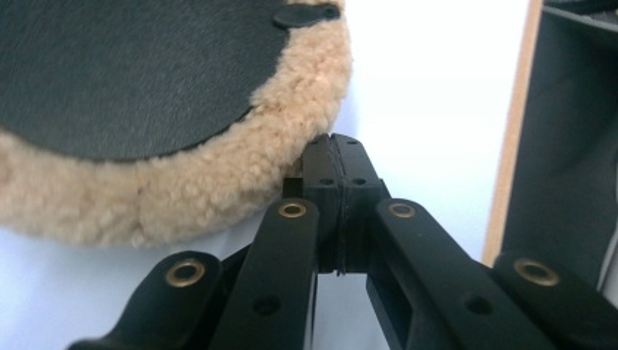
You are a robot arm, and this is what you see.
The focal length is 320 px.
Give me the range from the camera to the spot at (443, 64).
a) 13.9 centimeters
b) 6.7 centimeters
a
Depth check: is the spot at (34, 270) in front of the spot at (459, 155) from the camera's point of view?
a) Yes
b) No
a
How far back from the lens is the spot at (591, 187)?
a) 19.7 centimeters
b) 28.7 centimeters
a
